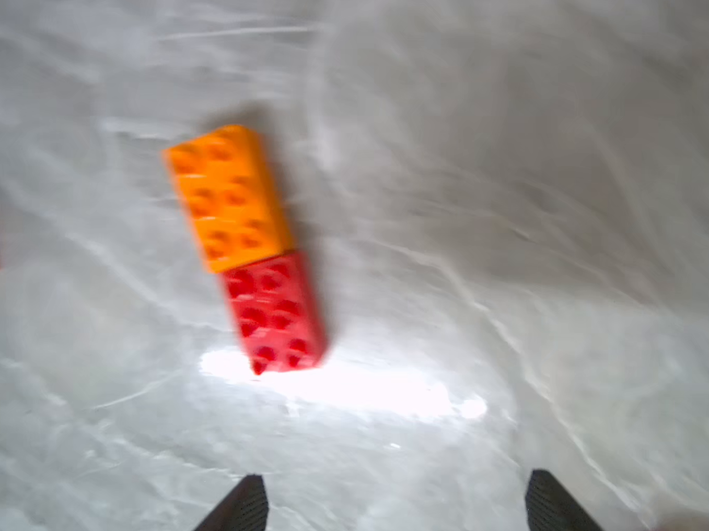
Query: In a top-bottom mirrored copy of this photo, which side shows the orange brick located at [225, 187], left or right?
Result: Left.
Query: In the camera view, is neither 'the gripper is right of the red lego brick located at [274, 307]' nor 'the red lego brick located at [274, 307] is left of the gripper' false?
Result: Yes.
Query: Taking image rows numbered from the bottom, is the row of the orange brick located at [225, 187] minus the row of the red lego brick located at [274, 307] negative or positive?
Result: Positive.
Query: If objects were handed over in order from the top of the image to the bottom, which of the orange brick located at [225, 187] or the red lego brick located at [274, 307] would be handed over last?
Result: The red lego brick.
